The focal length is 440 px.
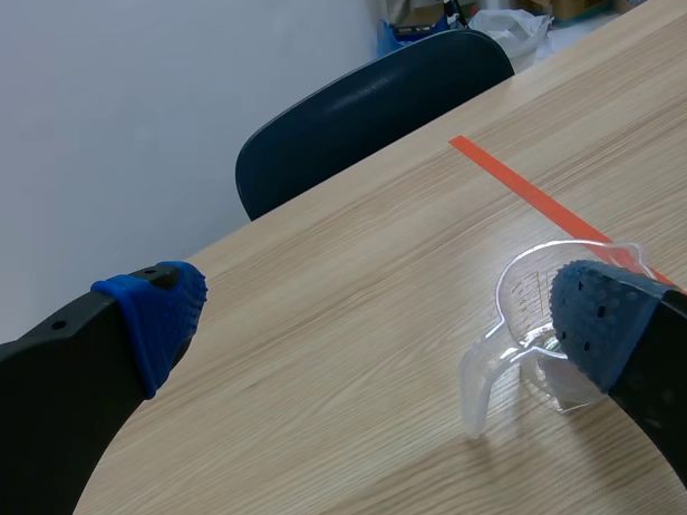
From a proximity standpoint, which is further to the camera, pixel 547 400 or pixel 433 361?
pixel 433 361

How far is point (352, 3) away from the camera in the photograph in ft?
5.510

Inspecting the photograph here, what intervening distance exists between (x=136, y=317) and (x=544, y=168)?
1.588ft

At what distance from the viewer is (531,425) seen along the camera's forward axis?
31.0 cm

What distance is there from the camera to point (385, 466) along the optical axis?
327 millimetres

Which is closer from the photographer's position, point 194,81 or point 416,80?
point 416,80

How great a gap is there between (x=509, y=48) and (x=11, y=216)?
2.163 metres

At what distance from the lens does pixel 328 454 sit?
0.350 m

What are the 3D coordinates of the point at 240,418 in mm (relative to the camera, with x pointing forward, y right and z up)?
(402, -95, -149)

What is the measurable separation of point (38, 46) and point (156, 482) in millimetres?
640

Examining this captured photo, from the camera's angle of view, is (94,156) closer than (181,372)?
No

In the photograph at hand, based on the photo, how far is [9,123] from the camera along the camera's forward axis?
60.4 cm

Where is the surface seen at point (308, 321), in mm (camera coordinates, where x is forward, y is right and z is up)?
(454, -36, -66)

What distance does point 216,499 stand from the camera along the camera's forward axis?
0.357 meters

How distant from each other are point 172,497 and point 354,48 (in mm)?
1657

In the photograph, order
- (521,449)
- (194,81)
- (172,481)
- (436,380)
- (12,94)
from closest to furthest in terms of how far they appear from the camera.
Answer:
(521,449) < (436,380) < (172,481) < (12,94) < (194,81)

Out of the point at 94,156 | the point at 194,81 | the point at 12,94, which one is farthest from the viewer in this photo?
the point at 194,81

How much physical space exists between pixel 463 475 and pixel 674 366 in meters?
0.264

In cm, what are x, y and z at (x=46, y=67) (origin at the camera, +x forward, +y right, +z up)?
(65.2, -44.4, 28.5)

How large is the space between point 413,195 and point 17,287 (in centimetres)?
54.1

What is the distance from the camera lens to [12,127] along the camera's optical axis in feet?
1.991

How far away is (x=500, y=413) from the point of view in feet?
1.062

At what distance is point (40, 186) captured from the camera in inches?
24.81
